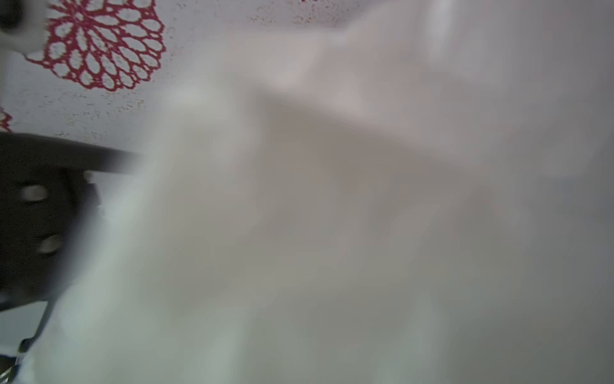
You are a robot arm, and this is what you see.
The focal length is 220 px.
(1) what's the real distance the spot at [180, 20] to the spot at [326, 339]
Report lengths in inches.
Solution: 18.6
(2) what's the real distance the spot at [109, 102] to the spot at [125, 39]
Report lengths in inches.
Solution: 4.6
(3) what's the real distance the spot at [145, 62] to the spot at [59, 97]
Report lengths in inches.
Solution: 6.1
